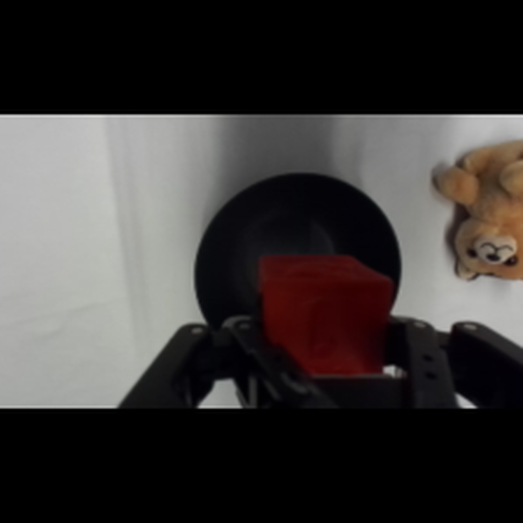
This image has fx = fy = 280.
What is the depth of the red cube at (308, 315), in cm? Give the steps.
True span ≈ 5.4 cm
Endpoints: (262, 315), (388, 315)
Apparent span = 388 − 262 = 126 px
Distance from the camera = focal length × true span / apparent span = 280 × 5.4 / 126 = 12.0 cm
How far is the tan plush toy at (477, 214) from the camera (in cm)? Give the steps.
True span ≈ 11.8 cm
Endpoints: (477, 150), (477, 276)
Apparent span = 276 − 150 = 126 px
Distance from the camera = focal length × true span / apparent span = 280 × 11.8 / 126 = 26.2 cm
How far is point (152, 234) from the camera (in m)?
0.288
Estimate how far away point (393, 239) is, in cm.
23.1
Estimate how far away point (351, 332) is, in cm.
12.1
